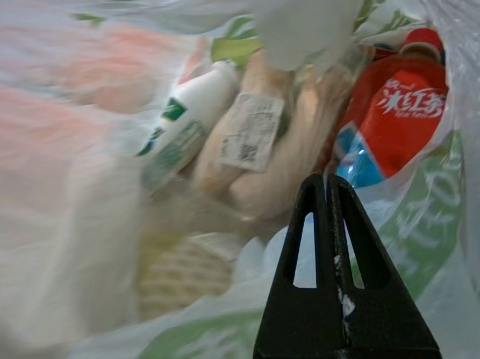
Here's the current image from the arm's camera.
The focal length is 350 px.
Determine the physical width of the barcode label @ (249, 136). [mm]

36 millimeters

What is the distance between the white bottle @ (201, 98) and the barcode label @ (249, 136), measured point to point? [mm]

61 millimeters

